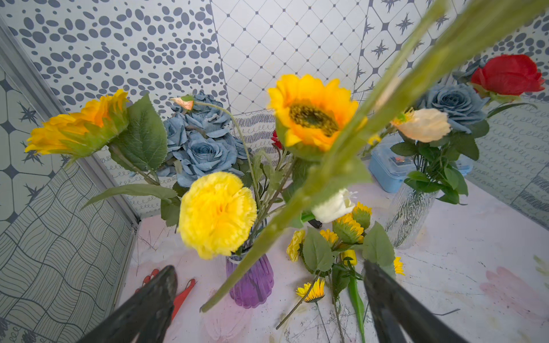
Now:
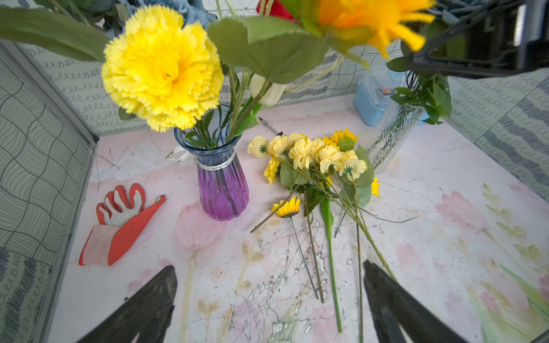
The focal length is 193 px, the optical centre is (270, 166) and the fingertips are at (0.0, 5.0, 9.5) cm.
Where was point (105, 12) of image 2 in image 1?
[167, 163]
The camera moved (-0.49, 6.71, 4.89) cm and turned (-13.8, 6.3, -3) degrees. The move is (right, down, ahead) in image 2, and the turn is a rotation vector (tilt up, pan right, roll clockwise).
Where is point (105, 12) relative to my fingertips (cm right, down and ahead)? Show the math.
Match in image 1: (167, 163)
Lens distortion: small, but non-square pixels can throw off triangulation
Estimated depth ≈ 18.2 cm
Right of the camera ≈ -15.6 cm
Down from the camera ≈ -13.7 cm
Offset = (right, down, depth) − fingertips = (-15.6, -13.7, 18.2) − (0.0, 5.0, 9.5) = (-15.6, -18.7, 8.7) cm
Between the fingers? no
